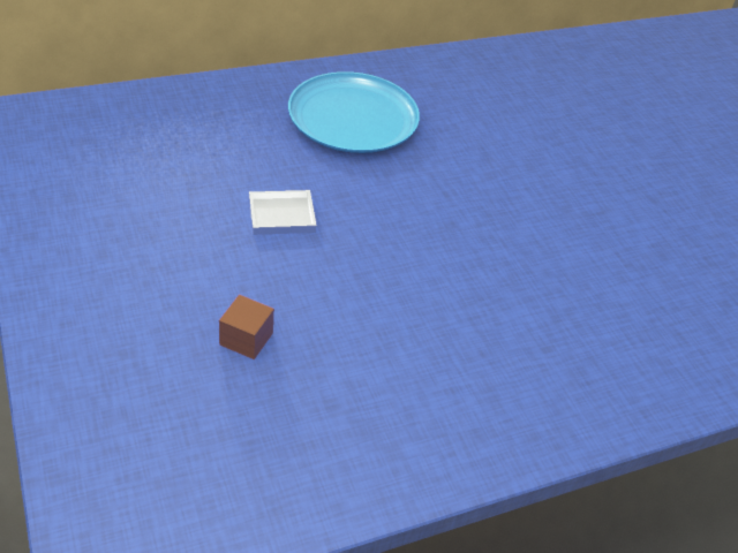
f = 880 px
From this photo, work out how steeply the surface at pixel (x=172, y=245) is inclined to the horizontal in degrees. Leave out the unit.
0
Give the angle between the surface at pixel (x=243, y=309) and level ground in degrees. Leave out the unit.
0
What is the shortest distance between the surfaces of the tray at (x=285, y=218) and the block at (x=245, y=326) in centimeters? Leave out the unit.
12.5
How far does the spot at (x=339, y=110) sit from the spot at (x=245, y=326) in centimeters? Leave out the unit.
41.9
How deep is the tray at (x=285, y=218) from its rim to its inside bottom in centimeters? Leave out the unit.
0.8
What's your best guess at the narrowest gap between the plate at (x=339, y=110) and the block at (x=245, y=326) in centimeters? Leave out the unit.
28.7
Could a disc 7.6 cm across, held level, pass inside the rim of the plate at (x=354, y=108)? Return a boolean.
True
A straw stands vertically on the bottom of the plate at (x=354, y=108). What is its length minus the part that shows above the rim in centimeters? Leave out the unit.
1.3
